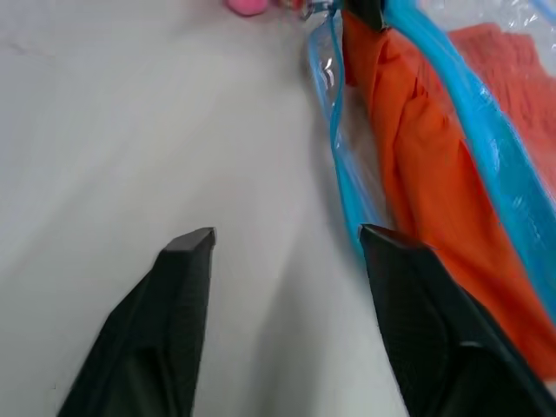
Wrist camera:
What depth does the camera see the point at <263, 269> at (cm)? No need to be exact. 14 centimetres.
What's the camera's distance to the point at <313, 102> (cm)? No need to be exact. 20 centimetres.
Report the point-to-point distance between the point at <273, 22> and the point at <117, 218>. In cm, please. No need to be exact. 17 centimetres.
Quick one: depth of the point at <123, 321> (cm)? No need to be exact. 6 centimetres.
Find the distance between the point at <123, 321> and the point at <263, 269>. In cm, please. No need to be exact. 8 centimetres.
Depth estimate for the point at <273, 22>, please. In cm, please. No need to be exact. 23 centimetres.
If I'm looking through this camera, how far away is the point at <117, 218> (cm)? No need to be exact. 14 centimetres.
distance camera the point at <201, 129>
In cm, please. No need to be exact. 17 centimetres.
